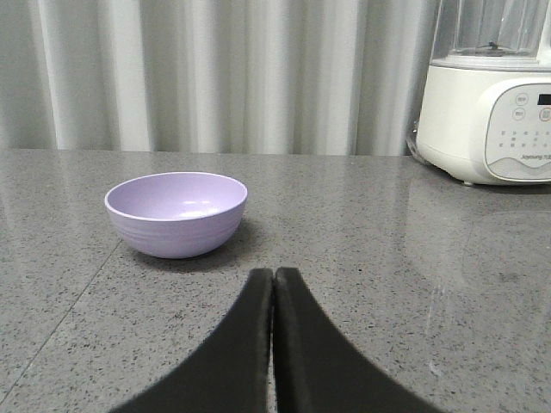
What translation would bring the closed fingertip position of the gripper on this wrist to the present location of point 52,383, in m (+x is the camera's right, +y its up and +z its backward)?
(-0.136, -0.086, -0.141)

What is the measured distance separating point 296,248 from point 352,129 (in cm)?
42.0

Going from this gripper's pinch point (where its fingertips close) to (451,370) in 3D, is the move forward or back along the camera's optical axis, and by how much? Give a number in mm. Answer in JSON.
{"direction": "forward", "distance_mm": 158}

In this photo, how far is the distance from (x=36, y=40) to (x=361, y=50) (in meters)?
0.579

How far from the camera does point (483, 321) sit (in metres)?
0.328

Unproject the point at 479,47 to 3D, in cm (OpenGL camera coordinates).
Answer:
(31.1, 22.2, -66.0)

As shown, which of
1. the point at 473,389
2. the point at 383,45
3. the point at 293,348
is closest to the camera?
the point at 293,348

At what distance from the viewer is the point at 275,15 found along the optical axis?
71.7 cm

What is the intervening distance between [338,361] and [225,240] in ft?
1.106

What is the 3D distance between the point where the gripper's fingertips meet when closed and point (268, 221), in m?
0.377

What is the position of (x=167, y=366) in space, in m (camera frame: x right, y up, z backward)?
(-0.070, -0.112, -0.276)

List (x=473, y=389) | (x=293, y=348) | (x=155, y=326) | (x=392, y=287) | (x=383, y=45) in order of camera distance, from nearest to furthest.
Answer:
(x=293, y=348) → (x=473, y=389) → (x=155, y=326) → (x=392, y=287) → (x=383, y=45)

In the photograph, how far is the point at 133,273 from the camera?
0.382 m

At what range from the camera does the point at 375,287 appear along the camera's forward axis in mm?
368

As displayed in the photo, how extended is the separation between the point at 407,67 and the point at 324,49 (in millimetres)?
150

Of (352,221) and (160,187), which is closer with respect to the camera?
(160,187)

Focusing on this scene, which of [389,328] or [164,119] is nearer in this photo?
[389,328]

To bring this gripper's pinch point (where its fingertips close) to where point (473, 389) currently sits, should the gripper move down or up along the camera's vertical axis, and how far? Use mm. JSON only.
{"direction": "down", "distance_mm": 91}

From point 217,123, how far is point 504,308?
1.874 feet

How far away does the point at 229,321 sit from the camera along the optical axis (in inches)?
3.43

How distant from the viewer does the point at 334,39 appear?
29.24 inches

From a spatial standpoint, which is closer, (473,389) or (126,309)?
(473,389)

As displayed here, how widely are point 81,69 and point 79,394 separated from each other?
2.167 ft

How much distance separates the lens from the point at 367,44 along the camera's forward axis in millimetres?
763

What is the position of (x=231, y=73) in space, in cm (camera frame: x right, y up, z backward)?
(-8.1, 21.5, -77.0)

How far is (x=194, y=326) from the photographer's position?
1.031 ft

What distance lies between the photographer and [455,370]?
0.279m
